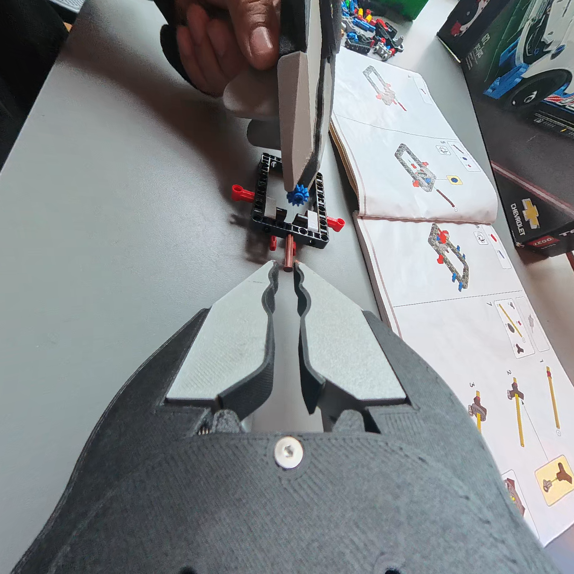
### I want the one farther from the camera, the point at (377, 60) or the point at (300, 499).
The point at (377, 60).

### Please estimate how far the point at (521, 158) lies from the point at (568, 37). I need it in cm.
13.8 centimetres.

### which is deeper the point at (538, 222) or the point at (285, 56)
The point at (538, 222).

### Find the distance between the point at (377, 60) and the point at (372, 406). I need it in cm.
44.7 centimetres.

